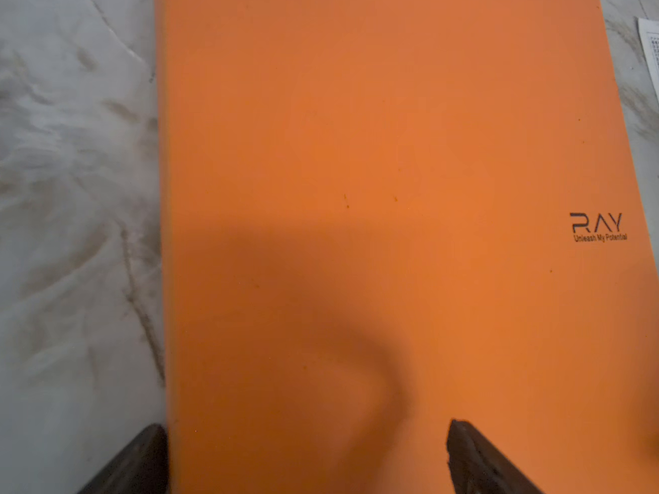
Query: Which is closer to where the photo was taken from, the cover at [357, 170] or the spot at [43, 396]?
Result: The spot at [43, 396]
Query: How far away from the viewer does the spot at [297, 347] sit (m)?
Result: Roughly 0.102 meters
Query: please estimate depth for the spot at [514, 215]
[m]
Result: Roughly 0.141 meters
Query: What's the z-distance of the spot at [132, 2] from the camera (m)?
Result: Roughly 0.108 meters
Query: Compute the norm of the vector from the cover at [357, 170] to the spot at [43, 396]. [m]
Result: Roughly 0.110 meters
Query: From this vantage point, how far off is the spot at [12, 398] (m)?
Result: Roughly 0.081 meters
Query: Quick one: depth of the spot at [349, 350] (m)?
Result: Roughly 0.107 meters
